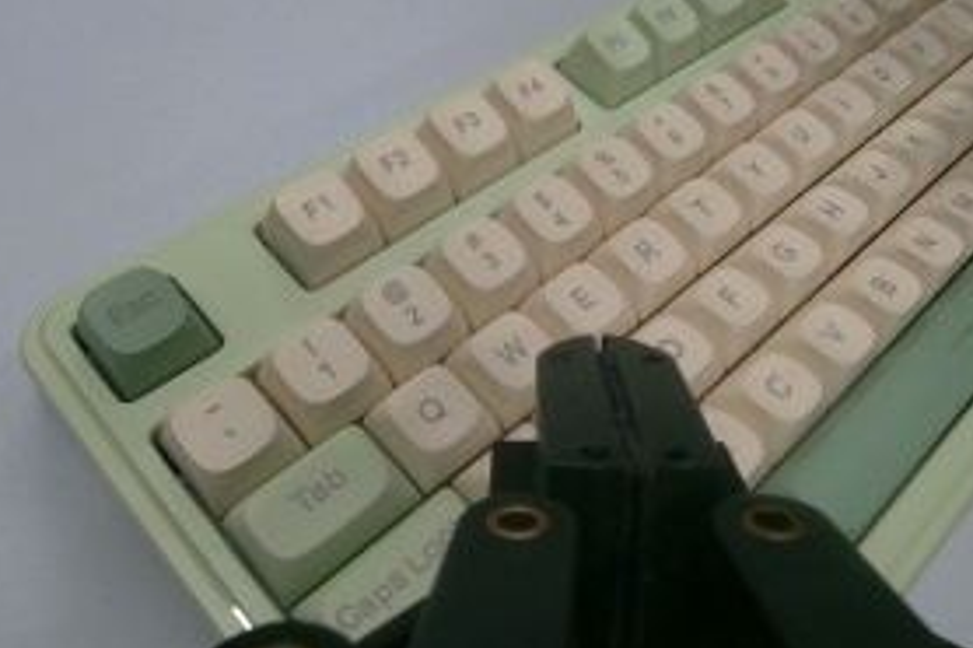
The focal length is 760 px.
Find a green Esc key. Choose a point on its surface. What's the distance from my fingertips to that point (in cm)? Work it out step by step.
Where the fingertips would meet: at (583, 408), depth ≈ 11.4 cm
Green Esc key: at (145, 331), depth ≈ 12.6 cm
Ahead = object depth - fingertip depth = 12.6 - 11.4 = 1.2 cm
Right of the fingertips ≈ -7.2 cm
Down from the fingertips ≈ -1.2 cm
Straight-line distance = sqrt(ahead^2 + right^2 + down^2) = sqrt(1.2^2 + (-7.2)^2 + (-1.2)^2) = 7.4 cm
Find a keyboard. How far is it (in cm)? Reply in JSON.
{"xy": [841, 187], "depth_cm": 17.4}
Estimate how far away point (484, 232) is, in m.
0.148
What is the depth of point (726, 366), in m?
0.145
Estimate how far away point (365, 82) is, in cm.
22.1
